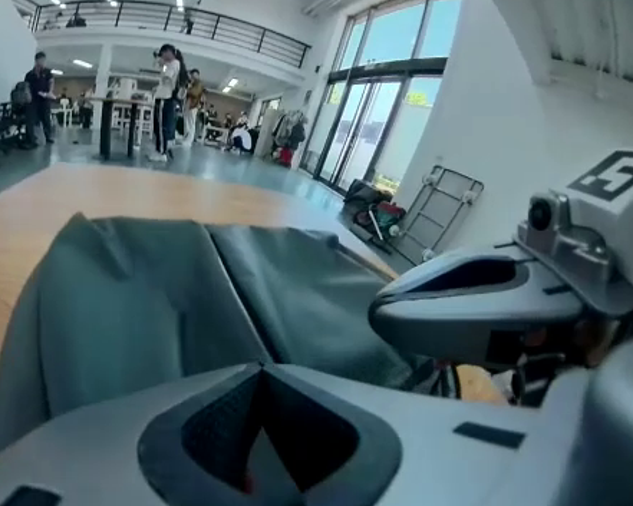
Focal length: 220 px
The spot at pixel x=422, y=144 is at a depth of 270.6 centimetres.
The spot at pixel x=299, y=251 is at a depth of 30.7 centimetres.
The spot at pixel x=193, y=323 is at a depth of 15.6 centimetres.
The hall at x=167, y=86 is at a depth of 184.8 centimetres.
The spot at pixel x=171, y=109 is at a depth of 207.5 centimetres.
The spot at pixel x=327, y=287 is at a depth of 27.8 centimetres.
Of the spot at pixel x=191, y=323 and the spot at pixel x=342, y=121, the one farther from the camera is the spot at pixel x=342, y=121.
